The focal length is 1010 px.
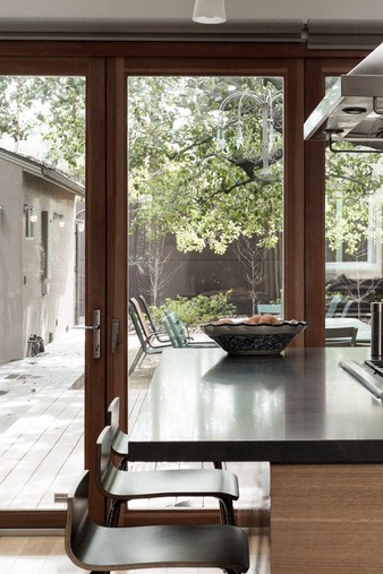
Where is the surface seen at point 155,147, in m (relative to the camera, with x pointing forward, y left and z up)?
(4.81, 0.17, 0.67)

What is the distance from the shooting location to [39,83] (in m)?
4.80

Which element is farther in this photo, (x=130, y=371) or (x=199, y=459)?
(x=130, y=371)

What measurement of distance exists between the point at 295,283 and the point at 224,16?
131cm

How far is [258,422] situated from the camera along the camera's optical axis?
7.33 feet

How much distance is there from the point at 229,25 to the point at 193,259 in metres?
1.11

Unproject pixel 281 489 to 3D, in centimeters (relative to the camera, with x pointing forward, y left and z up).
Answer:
(208, -19, -42)

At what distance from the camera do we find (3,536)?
15.7 feet

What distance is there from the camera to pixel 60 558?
4441 millimetres

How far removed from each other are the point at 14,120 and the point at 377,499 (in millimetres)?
3245

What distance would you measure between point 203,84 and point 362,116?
205cm

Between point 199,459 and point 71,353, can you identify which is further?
point 71,353

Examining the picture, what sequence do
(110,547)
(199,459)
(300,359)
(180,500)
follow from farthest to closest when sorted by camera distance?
(180,500)
(300,359)
(110,547)
(199,459)

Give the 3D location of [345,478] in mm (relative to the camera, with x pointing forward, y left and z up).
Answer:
(2076, -316, -393)

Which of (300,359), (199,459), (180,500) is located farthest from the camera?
(180,500)

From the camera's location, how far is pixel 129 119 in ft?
15.7

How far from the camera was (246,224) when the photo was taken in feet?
15.9

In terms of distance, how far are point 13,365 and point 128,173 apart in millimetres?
1072

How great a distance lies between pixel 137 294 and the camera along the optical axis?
191 inches

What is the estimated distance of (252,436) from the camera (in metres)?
2.08

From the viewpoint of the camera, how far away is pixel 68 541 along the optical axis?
2.22 meters

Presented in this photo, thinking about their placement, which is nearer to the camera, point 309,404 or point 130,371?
point 309,404

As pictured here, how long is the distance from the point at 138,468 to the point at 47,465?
438 millimetres
